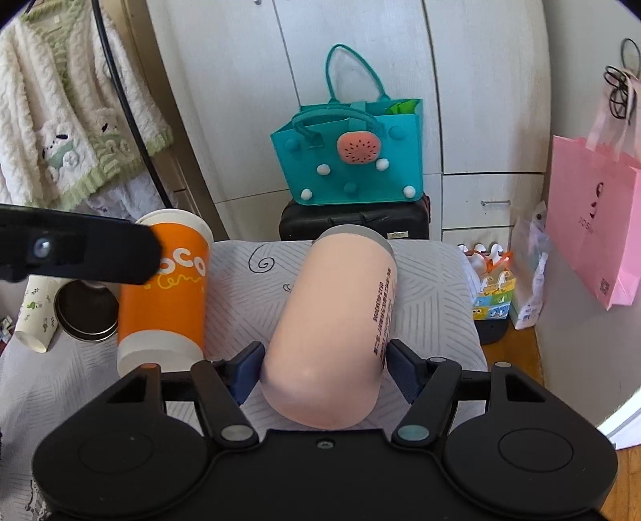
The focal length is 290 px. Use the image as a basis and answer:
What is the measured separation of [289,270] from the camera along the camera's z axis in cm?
26.1

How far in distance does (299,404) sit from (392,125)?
535 millimetres

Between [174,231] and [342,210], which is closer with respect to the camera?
[174,231]

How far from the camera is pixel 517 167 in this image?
685mm

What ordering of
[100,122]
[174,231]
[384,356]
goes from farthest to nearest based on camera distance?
[100,122] → [174,231] → [384,356]

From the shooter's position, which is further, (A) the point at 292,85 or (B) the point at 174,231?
(A) the point at 292,85

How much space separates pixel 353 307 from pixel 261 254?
0.558 feet

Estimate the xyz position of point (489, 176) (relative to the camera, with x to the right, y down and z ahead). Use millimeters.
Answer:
(476, -295, 724)

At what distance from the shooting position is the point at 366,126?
50.6 cm

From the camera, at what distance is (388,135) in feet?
1.675

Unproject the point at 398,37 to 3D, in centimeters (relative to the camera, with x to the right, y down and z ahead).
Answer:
(17.6, -57.1, 51.3)

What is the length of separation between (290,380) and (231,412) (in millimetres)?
49

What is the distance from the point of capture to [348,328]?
12.5 centimetres

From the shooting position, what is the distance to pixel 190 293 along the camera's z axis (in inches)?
7.55

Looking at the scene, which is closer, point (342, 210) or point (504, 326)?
point (342, 210)

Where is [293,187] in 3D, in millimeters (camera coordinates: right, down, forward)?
(-67, -206, 644)

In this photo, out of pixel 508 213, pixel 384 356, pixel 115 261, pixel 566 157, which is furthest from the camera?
pixel 508 213

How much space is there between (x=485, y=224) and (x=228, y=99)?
0.841 meters

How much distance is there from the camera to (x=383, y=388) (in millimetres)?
163

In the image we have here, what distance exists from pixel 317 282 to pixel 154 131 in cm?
83.0

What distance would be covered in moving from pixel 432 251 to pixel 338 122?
38.7 cm

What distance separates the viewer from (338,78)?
0.605 metres

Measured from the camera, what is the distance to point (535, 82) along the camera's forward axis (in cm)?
50.3
